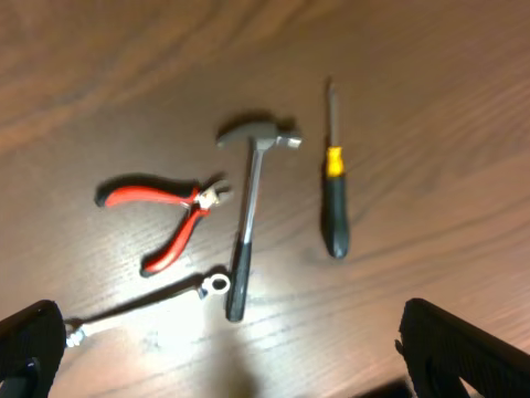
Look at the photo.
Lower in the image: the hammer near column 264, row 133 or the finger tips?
the finger tips
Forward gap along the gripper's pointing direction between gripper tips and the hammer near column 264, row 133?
201 mm
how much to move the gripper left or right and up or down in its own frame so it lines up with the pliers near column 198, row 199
23 mm to the left, 51 mm down
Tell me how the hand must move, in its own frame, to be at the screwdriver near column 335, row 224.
93 mm to the right, 77 mm down, 198 mm forward
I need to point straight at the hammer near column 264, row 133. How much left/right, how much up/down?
29 mm to the right, 1 mm up
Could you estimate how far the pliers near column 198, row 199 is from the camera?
291 mm
